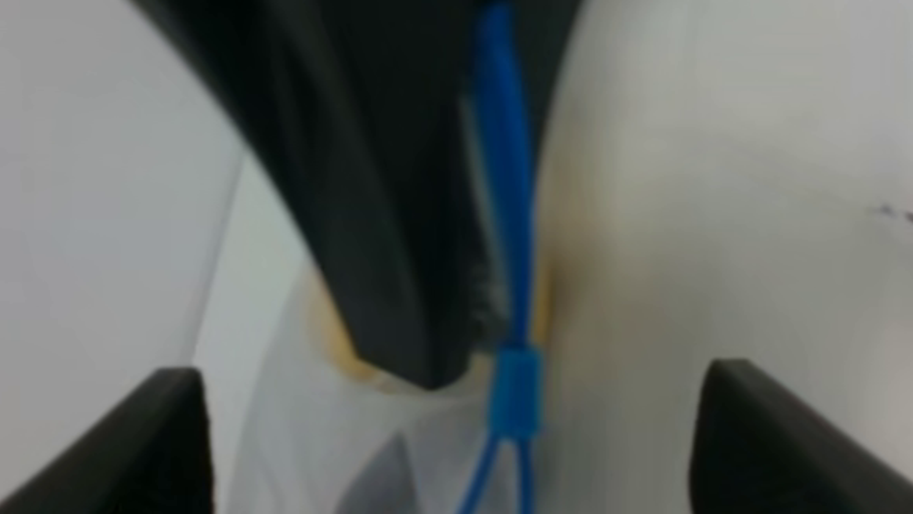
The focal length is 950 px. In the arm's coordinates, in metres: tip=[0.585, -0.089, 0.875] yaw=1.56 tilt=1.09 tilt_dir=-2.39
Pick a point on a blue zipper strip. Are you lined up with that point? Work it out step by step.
Blue zipper strip: pixel (503, 162)
Where the gripper would land, going straight down: (479, 432)
Offset right in the picture ≈ 0.012 m
Offset up in the picture ≈ 0.034 m
Picture right, in the arm's axes = (cos(yaw), sin(yaw)) = (cos(1.56), sin(1.56)) = (0.011, 1.000)
Picture up, in the arm's axes = (-sin(yaw), cos(yaw)) = (-1.000, 0.011)
Move = offset right × picture right + offset up × picture up = 0.012 × (0.011, 1.000) + 0.034 × (-1.000, 0.011) = (-0.034, 0.012) m
New position = tip + move = (0.585, -0.089) + (-0.034, 0.012) = (0.551, -0.077) m
Distance to move = √((-0.034)² + 0.012²) = 0.036 m
Lined up (within 0.02 m)? 0.036 ≥ 0.02, so no
